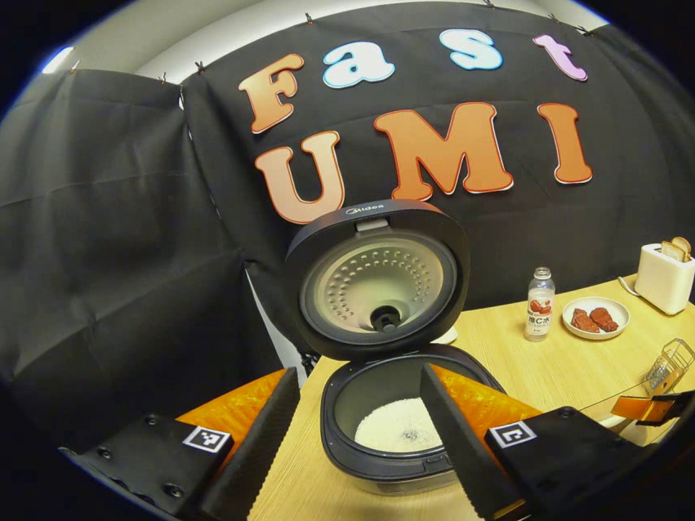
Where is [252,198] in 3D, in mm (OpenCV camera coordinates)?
(-372, -273, 948)

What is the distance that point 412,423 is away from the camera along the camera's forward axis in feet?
1.058

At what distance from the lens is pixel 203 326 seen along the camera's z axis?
777mm

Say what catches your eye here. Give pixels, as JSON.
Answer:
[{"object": "rice cooker", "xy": [392, 458]}]

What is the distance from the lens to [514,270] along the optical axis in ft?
2.300

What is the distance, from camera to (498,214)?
26.31 inches

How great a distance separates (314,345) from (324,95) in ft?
2.759

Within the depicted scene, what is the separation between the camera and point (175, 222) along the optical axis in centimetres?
76.8

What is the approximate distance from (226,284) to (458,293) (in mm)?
855

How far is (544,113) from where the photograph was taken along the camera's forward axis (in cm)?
50.2

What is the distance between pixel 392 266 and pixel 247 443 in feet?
0.918

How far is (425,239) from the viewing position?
28.7 centimetres

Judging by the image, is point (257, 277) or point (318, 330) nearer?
point (318, 330)

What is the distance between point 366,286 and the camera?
34.1cm

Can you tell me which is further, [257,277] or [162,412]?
[257,277]

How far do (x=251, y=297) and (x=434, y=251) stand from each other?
0.928 metres

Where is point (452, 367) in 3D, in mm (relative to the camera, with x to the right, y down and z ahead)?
(157, 183, 341)

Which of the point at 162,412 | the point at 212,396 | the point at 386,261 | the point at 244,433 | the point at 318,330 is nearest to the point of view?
the point at 244,433
